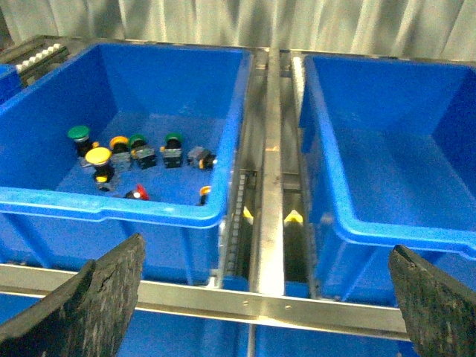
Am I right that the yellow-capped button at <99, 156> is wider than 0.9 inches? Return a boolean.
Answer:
true
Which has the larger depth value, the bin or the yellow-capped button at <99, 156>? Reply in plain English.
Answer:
It's the yellow-capped button.
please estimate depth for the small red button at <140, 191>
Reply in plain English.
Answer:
It's 20.2 inches away.
